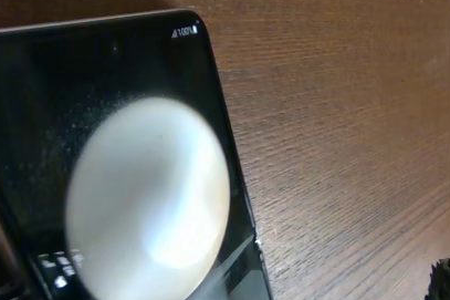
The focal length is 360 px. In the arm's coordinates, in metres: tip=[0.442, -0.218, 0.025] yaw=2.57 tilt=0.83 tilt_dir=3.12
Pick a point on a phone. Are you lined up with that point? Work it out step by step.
Phone: at (23, 86)
Where the gripper would land if it went straight down: (189, 241)
Gap right in the image ≈ -0.050 m
Gap up in the image ≈ 0.046 m
Image right, in the arm's axes = (cos(yaw), sin(yaw)) = (cos(2.57), sin(2.57)) = (-0.841, 0.541)
Image up, in the arm's axes = (-sin(yaw), cos(yaw)) = (-0.541, -0.841)
Move = gap right × image right + gap up × image up = -0.050 × (-0.841, 0.541) + 0.046 × (-0.541, -0.841) = (0.017, -0.066) m
Goal = tip + move = (0.442, -0.218) + (0.017, -0.066) = (0.459, -0.284) m
Length of the move = √(0.017² + (-0.066)²) = 0.068 m
Lined up (within 0.02 m)? 0.068 ≥ 0.02, so no
